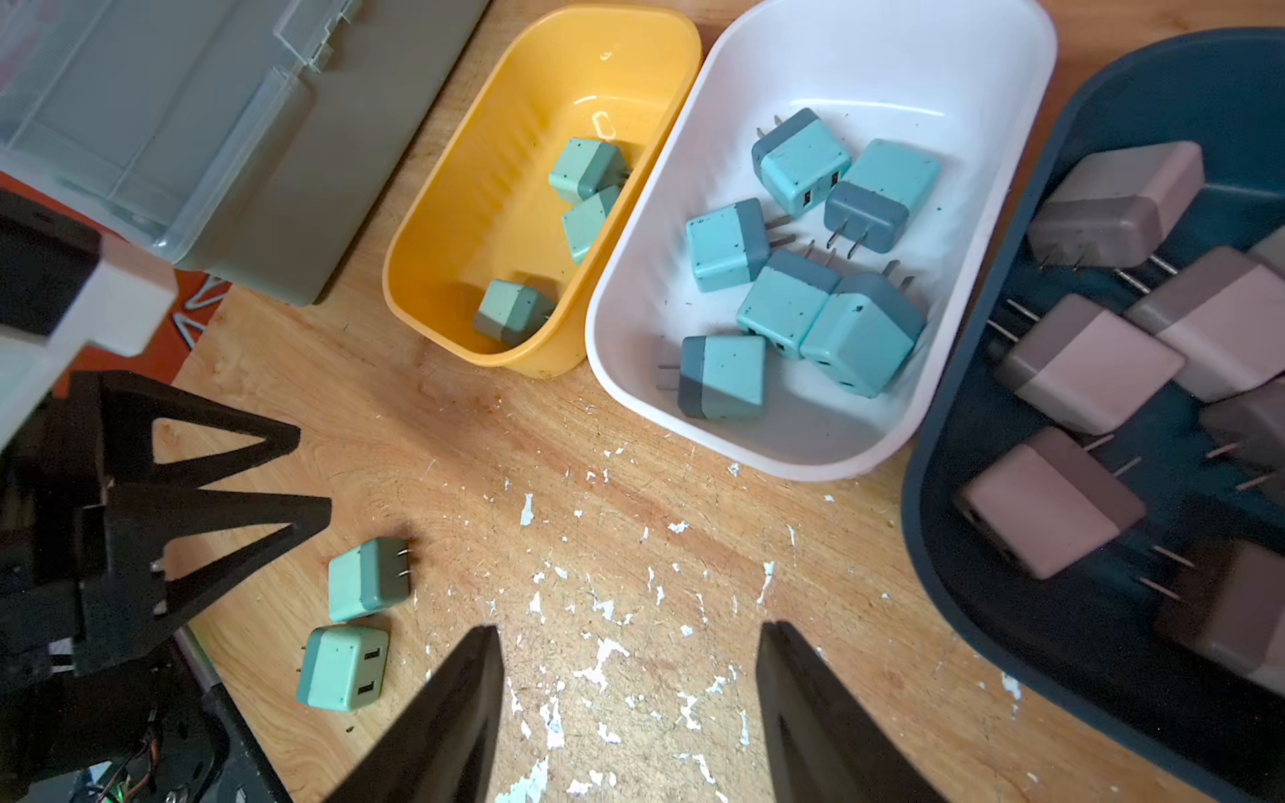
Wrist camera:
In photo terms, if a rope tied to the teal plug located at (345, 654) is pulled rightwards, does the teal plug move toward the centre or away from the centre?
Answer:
Toward the centre
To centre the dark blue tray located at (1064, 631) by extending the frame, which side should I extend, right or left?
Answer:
Right
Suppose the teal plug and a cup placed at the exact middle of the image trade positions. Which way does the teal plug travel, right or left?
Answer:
Right
